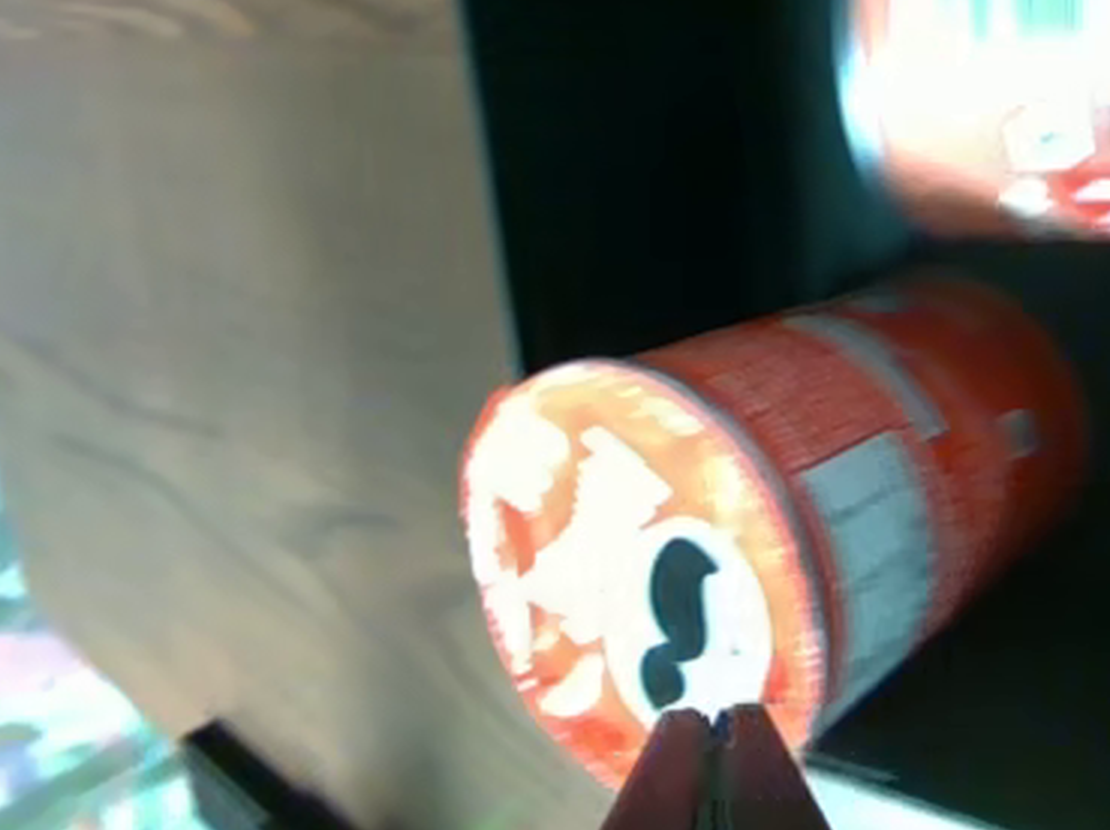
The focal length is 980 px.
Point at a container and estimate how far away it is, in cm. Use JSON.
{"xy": [753, 491], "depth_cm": 12.9}
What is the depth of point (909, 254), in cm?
21.2
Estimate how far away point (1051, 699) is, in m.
0.17
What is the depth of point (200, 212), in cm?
42.8
